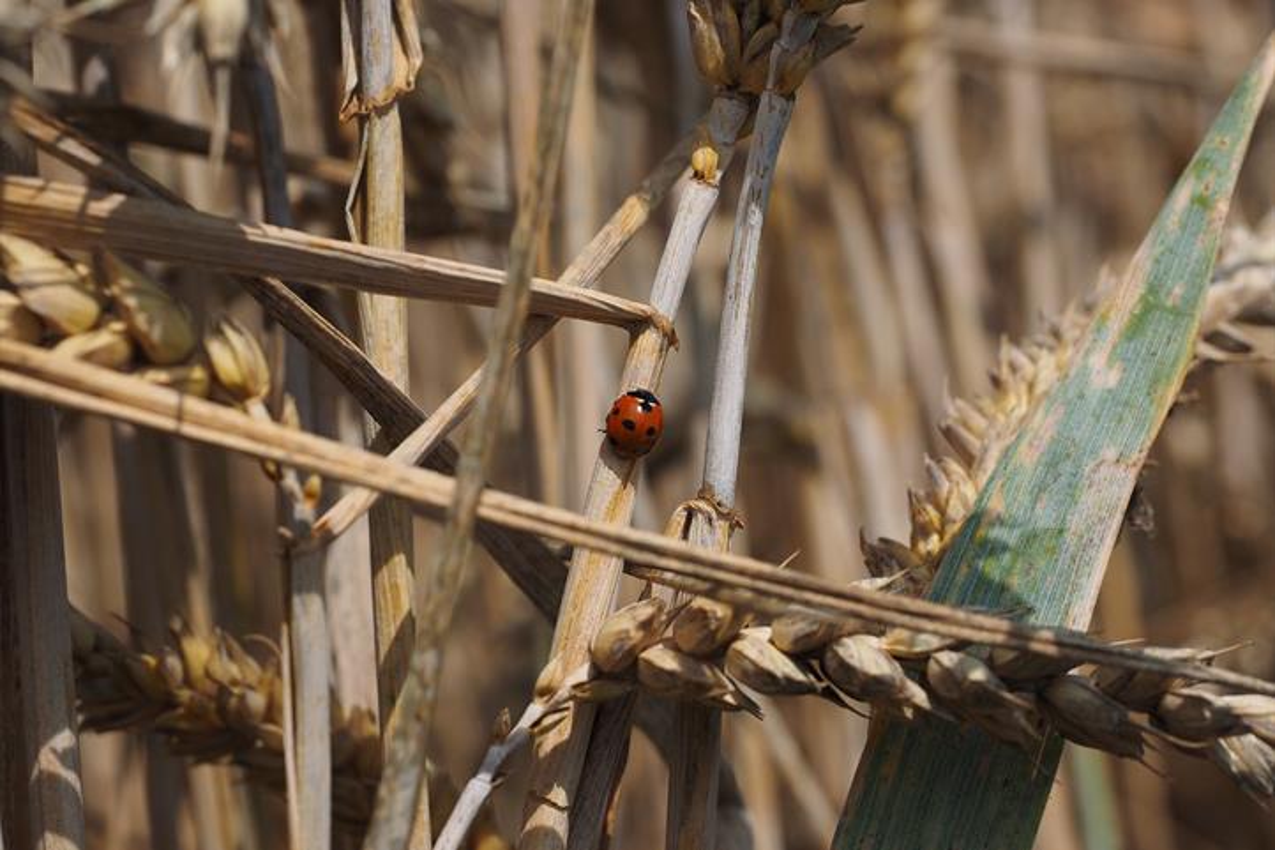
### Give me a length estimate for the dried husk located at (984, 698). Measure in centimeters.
1.3 centimetres

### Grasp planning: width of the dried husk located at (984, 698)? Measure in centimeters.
0.5 centimetres

